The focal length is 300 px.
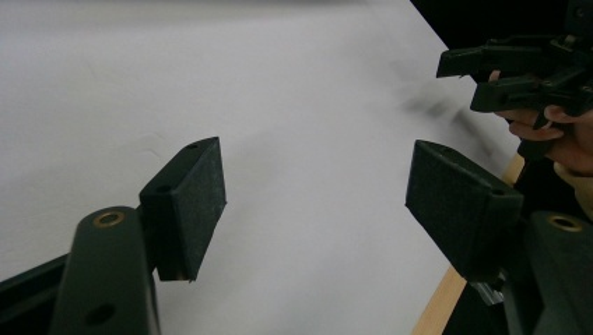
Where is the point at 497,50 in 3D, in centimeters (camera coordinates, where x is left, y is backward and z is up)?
(-18.2, -27.3, 10.6)

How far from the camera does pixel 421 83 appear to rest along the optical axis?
351mm

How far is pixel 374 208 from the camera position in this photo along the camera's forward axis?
0.214 meters

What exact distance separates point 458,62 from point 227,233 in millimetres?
256

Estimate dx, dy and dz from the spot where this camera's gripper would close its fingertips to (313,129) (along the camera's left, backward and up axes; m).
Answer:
(-0.008, -0.113, 0.023)

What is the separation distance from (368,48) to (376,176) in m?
0.162

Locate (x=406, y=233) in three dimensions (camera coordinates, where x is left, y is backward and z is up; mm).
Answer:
(-80, -220, -48)

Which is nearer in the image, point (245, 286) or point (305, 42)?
point (245, 286)

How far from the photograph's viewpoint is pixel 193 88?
180 mm

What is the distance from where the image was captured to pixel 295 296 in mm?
154

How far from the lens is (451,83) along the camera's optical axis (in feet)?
1.309

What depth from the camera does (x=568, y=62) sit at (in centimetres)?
24.3

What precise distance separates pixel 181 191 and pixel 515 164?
444 millimetres

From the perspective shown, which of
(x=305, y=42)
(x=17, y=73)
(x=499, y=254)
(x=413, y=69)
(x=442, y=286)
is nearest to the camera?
(x=499, y=254)

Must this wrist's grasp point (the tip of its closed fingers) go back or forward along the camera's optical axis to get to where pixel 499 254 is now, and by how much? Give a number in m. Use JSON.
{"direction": "back", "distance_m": 0.036}

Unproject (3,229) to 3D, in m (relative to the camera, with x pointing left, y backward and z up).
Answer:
(0.105, -0.108, -0.022)

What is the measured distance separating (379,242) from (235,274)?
0.103 meters

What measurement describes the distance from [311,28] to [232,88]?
0.126 meters

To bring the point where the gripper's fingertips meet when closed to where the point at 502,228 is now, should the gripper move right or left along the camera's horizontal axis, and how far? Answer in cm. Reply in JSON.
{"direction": "right", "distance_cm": 4.3}

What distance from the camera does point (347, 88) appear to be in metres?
0.266

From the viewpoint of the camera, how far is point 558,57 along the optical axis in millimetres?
250

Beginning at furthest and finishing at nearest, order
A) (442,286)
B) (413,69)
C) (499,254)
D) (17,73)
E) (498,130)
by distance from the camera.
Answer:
(498,130)
(413,69)
(442,286)
(17,73)
(499,254)

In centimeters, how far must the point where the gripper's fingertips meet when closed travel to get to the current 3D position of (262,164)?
7.8

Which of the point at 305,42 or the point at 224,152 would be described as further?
the point at 305,42

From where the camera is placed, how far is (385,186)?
0.763 ft

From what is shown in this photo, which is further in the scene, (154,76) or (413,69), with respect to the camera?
(413,69)

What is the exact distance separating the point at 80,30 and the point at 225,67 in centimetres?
8.0
